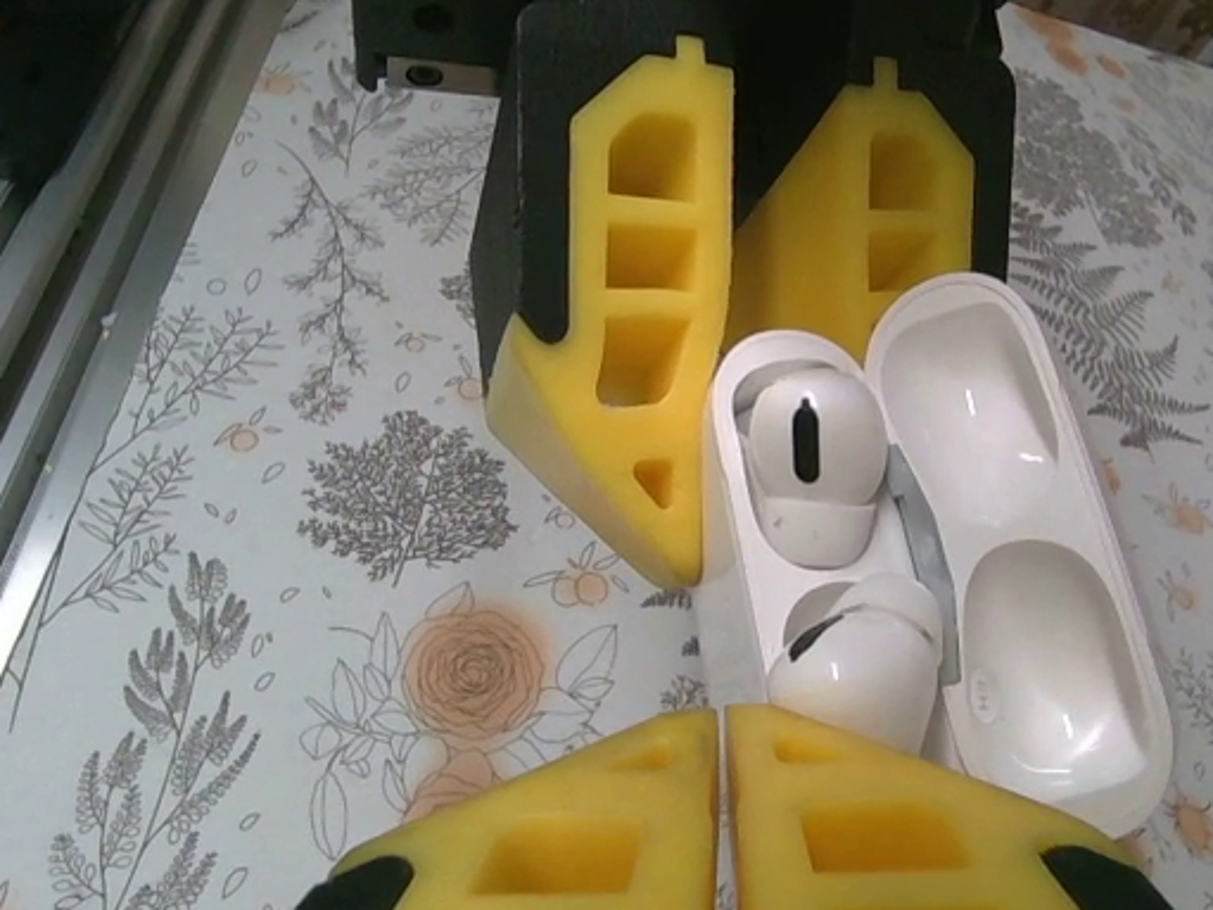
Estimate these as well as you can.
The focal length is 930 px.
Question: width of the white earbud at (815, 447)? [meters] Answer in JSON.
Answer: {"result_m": 0.014}

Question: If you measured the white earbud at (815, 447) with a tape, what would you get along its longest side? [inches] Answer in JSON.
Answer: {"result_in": 0.9}

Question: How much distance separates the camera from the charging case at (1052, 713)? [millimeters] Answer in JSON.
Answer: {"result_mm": 92}

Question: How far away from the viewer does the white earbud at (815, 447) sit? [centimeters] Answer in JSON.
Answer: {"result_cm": 9.8}

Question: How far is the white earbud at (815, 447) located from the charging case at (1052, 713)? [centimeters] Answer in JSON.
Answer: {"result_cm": 3.6}

